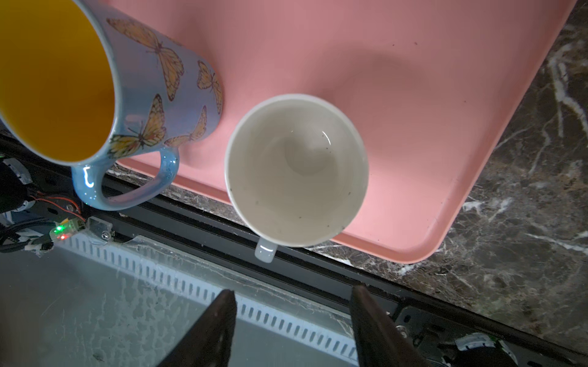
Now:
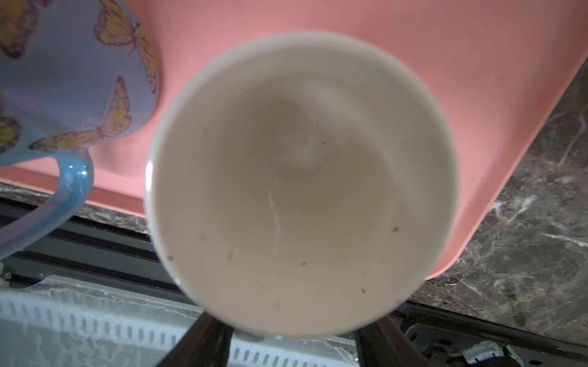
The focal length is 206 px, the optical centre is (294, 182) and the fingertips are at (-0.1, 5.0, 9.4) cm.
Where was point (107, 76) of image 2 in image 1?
[199, 106]
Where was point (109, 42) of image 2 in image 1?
[202, 87]
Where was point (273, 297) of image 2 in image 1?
[279, 227]
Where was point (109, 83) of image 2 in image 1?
[200, 109]
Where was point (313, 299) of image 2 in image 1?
[304, 230]
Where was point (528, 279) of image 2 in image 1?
[517, 276]
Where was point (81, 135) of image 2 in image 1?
[182, 138]
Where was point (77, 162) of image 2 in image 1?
[171, 155]
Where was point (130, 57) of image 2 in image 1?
[210, 94]
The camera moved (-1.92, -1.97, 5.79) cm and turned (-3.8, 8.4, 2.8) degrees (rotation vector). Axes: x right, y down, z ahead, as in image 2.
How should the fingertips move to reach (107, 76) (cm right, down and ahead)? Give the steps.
Match in image 1: (199, 106)
Lens distortion: small
With the camera's turn undone = (199, 106) rotated by (3.8, -8.4, -2.8) degrees = (151, 89)
Shift in x = 151 − 107 = 44 px
Pixels from centre = 151 − 294 = -143 px
Depth = (focal length × move right − pixels from centre × move ahead) ÷ shift = (206 × (-1.92) − (-143) × 5.79) ÷ 44 = (-395.52 − (-827.97)) ÷ 44 = 432.45 ÷ 44 = 9.8 cm
Right of the camera ≈ -8.9 cm
Down from the camera ≈ -4.7 cm
Offset = (right, down, depth) − fingertips = (-8.9, -4.7, 9.8) − (-0.1, 5.0, 9.4) = (-8.8, -9.7, 0.4) cm
Would closing now pinch that exact spot? no
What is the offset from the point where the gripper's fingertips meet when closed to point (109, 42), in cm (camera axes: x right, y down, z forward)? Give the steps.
Match in image 1: (202, 87)
Lens distortion: small
With the camera's turn undone = (202, 87) rotated by (3.8, -8.4, -2.8) degrees = (153, 67)
Shift in x = 153 − 109 = 44 px
Pixels from centre = 153 − 294 = -141 px
Depth = (focal length × move right − pixels from centre × move ahead) ÷ shift = (206 × (-1.92) − (-141) × 5.79) ÷ 44 = (-395.52 − (-816.39)) ÷ 44 = 420.87 ÷ 44 = 9.6 cm
Right of the camera ≈ -8.6 cm
Down from the camera ≈ -6.1 cm
Offset = (right, down, depth) − fingertips = (-8.6, -6.1, 9.6) − (-0.1, 5.0, 9.4) = (-8.5, -11.1, 0.2) cm
Would closing now pinch that exact spot? no
